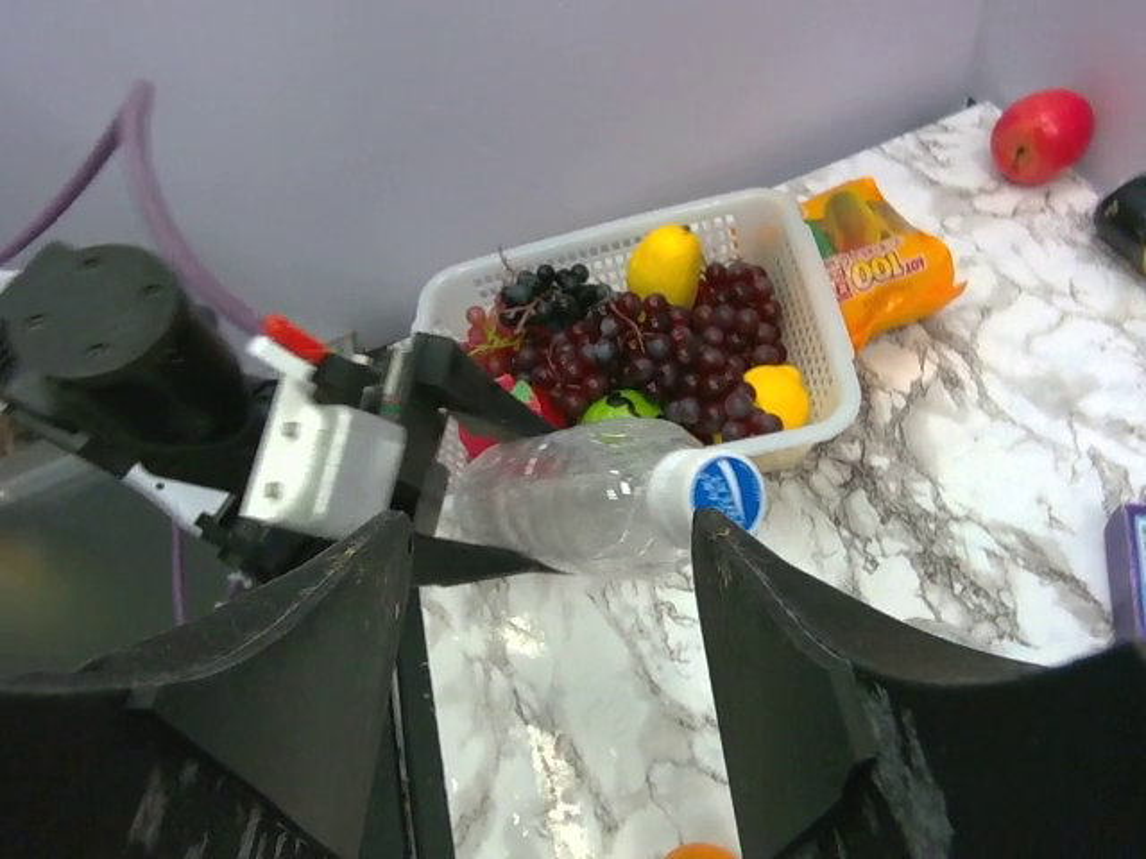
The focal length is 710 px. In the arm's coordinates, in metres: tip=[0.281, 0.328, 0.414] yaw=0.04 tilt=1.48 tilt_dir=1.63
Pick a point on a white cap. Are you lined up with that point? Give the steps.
White cap: pixel (690, 482)
Spot straight below the gripper: (722, 793)
Offset right in the image ≈ 0.026 m, after correcting for the viewing angle (in raw pixels, the point is left of the landing spot)
Offset up in the image ≈ 0.035 m
Image right, in the arm's axes = (cos(yaw), sin(yaw)) = (cos(0.04), sin(0.04)) = (0.999, 0.040)
Image up, in the arm's axes = (-sin(yaw), cos(yaw)) = (-0.040, 0.999)
Move = offset right * image right + offset up * image up = 0.026 * (0.999, 0.040) + 0.035 * (-0.040, 0.999) = (0.025, 0.036) m
Target = tip + move = (0.281, 0.328) + (0.025, 0.036) = (0.306, 0.364) m
Distance to move = sqrt(0.025^2 + 0.036^2) = 0.044 m
Lined up (within 0.02 m)? 0.044 >= 0.02, so no
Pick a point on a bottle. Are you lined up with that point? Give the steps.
Bottle: pixel (595, 500)
Spot straight below the gripper: (722, 793)
Offset right in the image ≈ -0.007 m
Offset up in the image ≈ 0.048 m
Image right, in the arm's axes = (cos(yaw), sin(yaw)) = (cos(0.04), sin(0.04)) = (0.999, 0.040)
Image up, in the arm's axes = (-sin(yaw), cos(yaw)) = (-0.040, 0.999)
Move = offset right * image right + offset up * image up = -0.007 * (0.999, 0.040) + 0.048 * (-0.040, 0.999) = (-0.009, 0.048) m
Target = tip + move = (0.281, 0.328) + (-0.009, 0.048) = (0.272, 0.376) m
Distance to move = sqrt((-0.009)^2 + 0.048^2) = 0.049 m
Lined up (within 0.02 m)? 0.049 >= 0.02, so no
